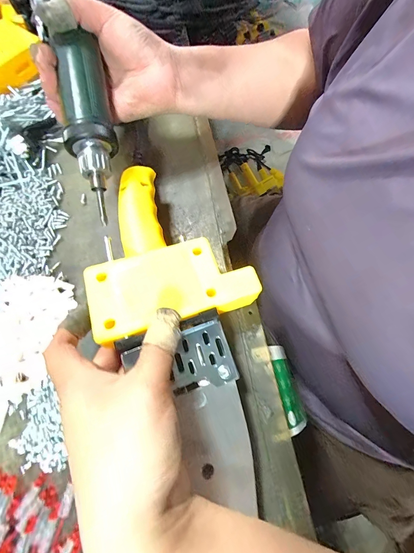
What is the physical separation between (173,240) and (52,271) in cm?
12.5

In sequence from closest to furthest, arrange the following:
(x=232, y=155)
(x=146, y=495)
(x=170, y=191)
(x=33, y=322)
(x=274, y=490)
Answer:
1. (x=146, y=495)
2. (x=274, y=490)
3. (x=33, y=322)
4. (x=170, y=191)
5. (x=232, y=155)

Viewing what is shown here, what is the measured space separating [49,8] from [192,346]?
0.282 metres

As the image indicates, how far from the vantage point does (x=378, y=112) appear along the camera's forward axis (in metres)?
0.145

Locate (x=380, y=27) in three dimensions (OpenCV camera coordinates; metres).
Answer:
(0.112, -0.160, 0.150)

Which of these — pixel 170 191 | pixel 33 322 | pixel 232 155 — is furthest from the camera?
pixel 232 155

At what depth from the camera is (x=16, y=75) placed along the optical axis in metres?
0.374

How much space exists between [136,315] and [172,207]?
0.145m

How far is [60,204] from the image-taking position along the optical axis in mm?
309

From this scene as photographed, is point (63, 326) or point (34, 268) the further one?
point (34, 268)

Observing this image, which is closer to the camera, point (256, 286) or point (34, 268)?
point (256, 286)

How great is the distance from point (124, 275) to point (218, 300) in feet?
0.242

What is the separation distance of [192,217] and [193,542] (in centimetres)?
23.9

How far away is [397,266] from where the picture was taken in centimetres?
13.4

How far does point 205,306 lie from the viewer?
20.0 centimetres

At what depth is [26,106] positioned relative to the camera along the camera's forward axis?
0.338 metres

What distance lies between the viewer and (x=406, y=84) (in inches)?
5.23

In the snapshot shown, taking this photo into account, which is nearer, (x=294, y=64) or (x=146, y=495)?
(x=146, y=495)

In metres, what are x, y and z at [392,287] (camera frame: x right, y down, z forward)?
(0.099, 0.005, 0.137)

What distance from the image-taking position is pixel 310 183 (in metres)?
0.192

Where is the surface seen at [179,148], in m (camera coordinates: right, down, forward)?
(-0.034, -0.162, 0.319)

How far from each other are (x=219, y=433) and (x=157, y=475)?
6.9 centimetres

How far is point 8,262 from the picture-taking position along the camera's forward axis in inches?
10.81
